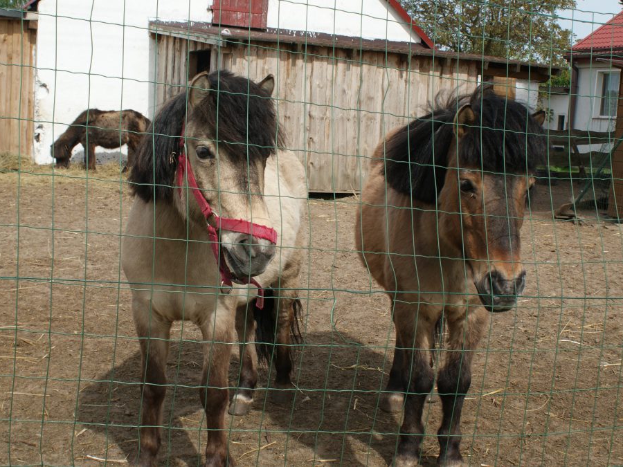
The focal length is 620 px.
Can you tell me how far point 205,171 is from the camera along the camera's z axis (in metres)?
2.65

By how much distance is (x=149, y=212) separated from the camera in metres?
3.09

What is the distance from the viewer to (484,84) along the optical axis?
3106 millimetres

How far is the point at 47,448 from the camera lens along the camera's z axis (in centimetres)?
326

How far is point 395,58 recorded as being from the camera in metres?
11.2

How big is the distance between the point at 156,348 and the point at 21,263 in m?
3.87

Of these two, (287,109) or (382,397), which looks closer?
(382,397)

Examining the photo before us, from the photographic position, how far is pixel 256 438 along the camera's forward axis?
368 centimetres

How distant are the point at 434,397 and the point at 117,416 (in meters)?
2.17

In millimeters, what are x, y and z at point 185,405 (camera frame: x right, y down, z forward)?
(-805, 1104, 3987)

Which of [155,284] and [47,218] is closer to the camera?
[155,284]

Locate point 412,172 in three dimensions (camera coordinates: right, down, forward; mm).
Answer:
(541, -328, 3362)

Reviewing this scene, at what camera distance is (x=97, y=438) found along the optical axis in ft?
11.3

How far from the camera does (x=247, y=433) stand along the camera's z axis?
12.2ft

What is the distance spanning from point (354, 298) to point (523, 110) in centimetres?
342

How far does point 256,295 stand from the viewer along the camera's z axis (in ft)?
12.1

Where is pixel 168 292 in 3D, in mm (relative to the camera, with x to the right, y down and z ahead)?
(-695, 286, 3025)

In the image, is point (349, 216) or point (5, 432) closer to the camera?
point (5, 432)

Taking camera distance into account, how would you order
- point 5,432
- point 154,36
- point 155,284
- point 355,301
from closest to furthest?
point 155,284
point 5,432
point 355,301
point 154,36

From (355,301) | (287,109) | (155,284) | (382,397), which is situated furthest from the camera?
(287,109)

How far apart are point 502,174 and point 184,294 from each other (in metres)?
1.58

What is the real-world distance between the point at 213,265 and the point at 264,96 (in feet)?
2.77

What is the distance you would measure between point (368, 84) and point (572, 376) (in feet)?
24.5
